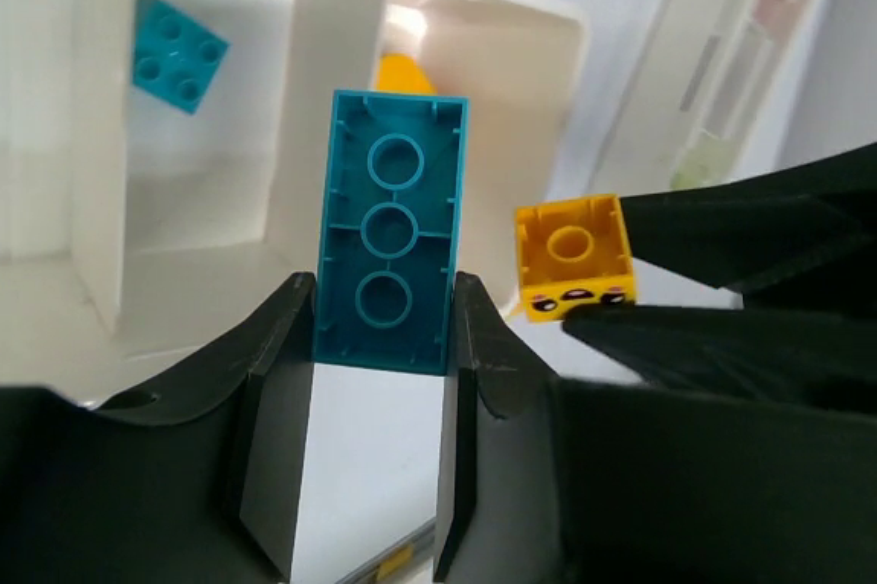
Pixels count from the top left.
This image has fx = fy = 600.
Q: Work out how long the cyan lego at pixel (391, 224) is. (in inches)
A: Best guess, 2.5 inches.
